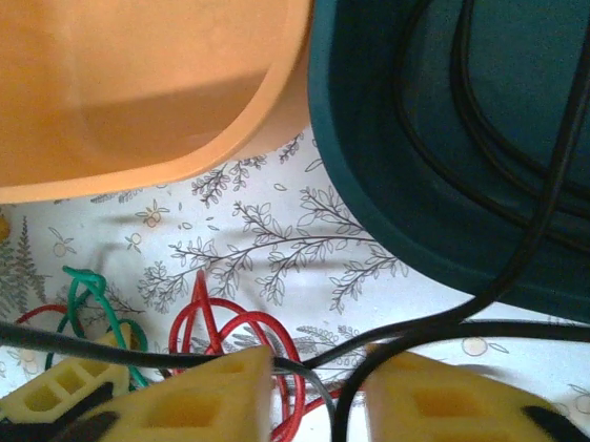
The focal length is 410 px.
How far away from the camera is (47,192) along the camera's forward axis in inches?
5.41

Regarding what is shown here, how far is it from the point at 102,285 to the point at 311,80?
0.17m

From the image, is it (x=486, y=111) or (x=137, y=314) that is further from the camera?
(x=137, y=314)

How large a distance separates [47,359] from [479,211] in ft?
0.76

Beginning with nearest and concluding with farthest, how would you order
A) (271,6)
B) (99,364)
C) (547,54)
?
(547,54)
(271,6)
(99,364)

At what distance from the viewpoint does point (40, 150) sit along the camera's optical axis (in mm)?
191

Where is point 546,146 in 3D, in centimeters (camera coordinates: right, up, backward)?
(8.5, 2.5, -13.3)

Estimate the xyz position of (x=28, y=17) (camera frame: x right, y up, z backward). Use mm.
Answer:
(-125, 96, -194)

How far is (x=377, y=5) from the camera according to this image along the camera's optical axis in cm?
11.7

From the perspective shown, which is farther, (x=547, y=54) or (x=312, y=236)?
(x=312, y=236)

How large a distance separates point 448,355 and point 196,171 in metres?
0.12

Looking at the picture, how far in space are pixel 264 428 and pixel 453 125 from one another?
0.12 m

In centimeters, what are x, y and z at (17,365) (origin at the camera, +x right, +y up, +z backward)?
(-15.9, -8.3, -24.3)

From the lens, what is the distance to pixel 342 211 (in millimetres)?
164

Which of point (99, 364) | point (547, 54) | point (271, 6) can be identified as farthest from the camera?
point (99, 364)

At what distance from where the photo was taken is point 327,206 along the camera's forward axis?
0.17 metres

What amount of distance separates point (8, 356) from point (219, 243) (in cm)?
16.0

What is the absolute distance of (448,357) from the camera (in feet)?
0.50

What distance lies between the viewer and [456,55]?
14.0cm

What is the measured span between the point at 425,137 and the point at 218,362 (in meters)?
0.11

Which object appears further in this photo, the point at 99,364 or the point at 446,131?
the point at 99,364

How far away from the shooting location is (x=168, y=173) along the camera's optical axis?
113mm

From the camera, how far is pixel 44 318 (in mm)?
232
